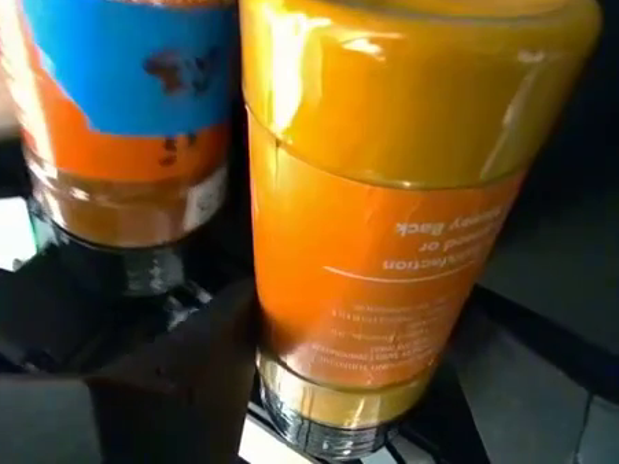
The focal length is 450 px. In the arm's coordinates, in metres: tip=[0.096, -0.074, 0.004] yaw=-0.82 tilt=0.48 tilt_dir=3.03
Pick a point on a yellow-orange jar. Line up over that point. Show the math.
Yellow-orange jar: pixel (408, 188)
Spot straight below the gripper: (343, 299)
Gap right in the picture ≈ 0.014 m
Gap up in the picture ≈ 0.050 m
Picture right, in the arm's axes = (cos(yaw), sin(yaw)) = (cos(-0.82), sin(-0.82)) = (0.682, -0.731)
Picture up, in the arm's axes = (-sin(yaw), cos(yaw)) = (0.731, 0.682)
Move = gap right × picture right + gap up × picture up = 0.014 × (0.682, -0.731) + 0.050 × (0.731, 0.682) = (0.046, 0.024) m
Target = tip + move = (0.096, -0.074) + (0.046, 0.024) = (0.142, -0.050) m
Distance to move = √(0.046² + 0.024²) = 0.052 m
Already lined up (within 0.02 m)? 0.052 ≥ 0.02, so no
